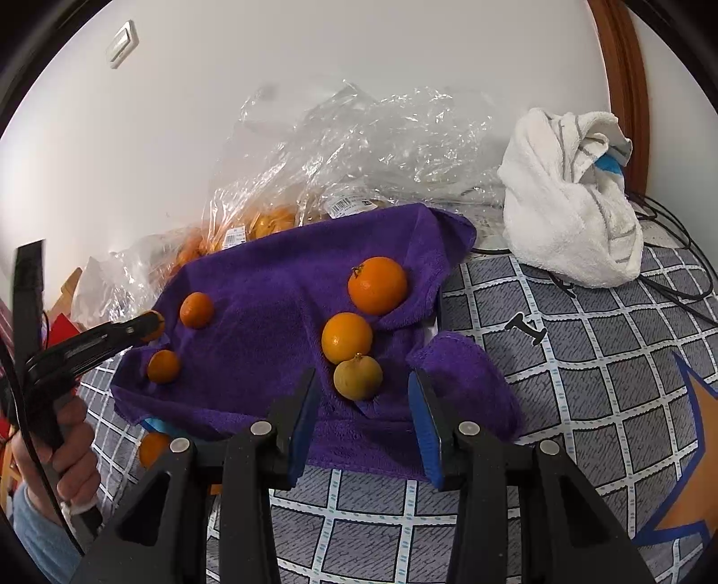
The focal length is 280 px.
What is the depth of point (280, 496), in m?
0.133
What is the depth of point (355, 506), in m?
0.120
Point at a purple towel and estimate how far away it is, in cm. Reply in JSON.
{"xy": [275, 290], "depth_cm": 27.0}
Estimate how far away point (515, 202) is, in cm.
19.9
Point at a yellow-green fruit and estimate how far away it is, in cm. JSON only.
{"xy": [357, 378], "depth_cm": 15.1}
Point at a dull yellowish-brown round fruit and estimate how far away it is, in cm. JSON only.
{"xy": [163, 368], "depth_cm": 20.8}
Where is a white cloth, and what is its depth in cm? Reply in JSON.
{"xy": [572, 223], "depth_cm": 14.0}
